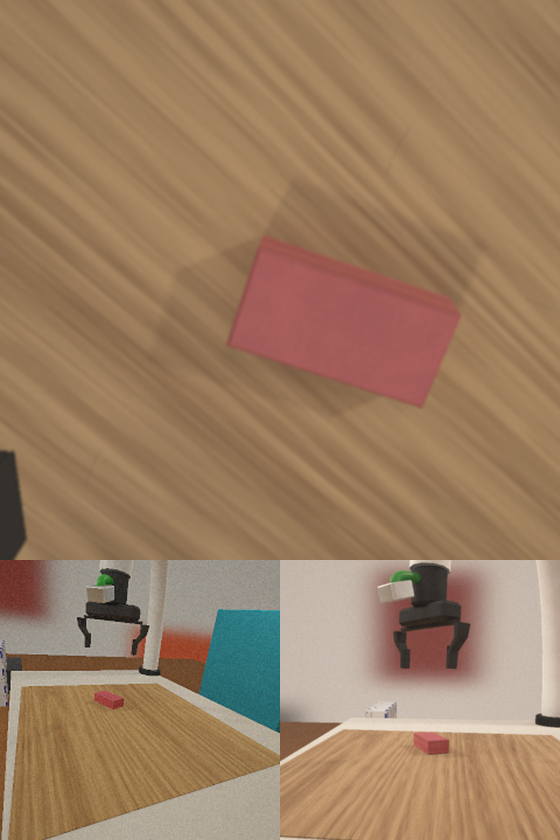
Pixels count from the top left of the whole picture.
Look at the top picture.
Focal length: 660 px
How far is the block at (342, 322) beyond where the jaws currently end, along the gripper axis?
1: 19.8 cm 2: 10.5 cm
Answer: 2: 10.5 cm
